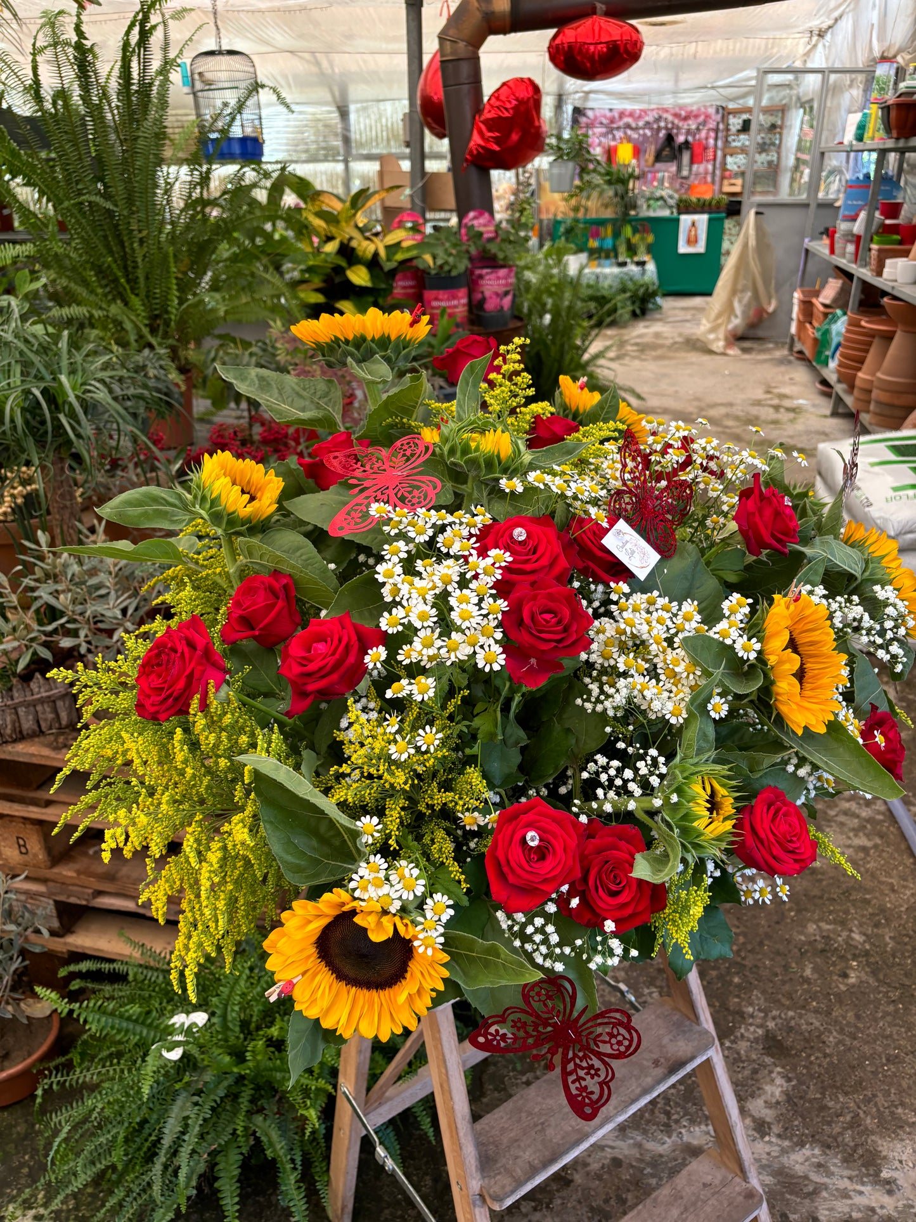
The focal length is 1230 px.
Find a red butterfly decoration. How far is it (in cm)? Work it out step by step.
Pixel: (563, 1040)
Edges: (492, 1014), (613, 1067)
Apparent size = √((613 − 492)² + (1067 − 1014)²) = 132 px
Actual size ≈ 9.7 cm
Depth = focal length × actual size ÷ apparent size = 1230 × 9.7 ÷ 132 = 90.4 cm
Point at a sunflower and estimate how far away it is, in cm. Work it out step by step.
Pixel: (354, 966)
Edges: (276, 929), (430, 1000)
Apparent size = √((430 − 276)² + (1000 − 929)²) = 170 px
Actual size ≈ 11.3 cm
Depth = focal length × actual size ÷ apparent size = 1230 × 11.3 ÷ 170 = 81.8 cm
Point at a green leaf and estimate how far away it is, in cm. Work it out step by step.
Pixel: (840, 758)
Edges: (774, 719), (901, 793)
Apparent size = √((901 − 774)² + (793 − 719)²) = 147 px
Actual size ≈ 10.6 cm
Depth = focal length × actual size ÷ apparent size = 1230 × 10.6 ÷ 147 = 88.7 cm
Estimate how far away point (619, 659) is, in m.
0.91
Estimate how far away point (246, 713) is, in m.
0.90
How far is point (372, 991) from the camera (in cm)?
82.6
